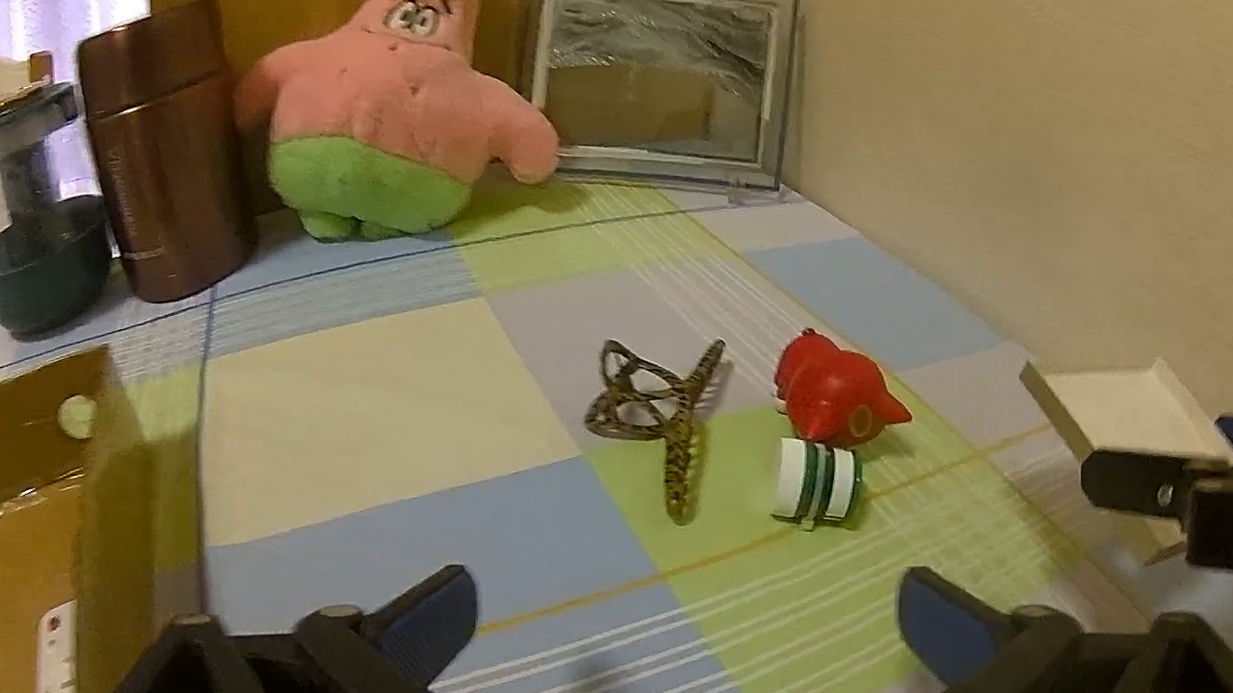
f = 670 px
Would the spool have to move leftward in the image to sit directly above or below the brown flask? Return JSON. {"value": "yes"}
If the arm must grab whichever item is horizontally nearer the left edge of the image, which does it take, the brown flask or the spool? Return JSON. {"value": "the brown flask"}
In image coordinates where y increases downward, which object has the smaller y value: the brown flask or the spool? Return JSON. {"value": "the brown flask"}
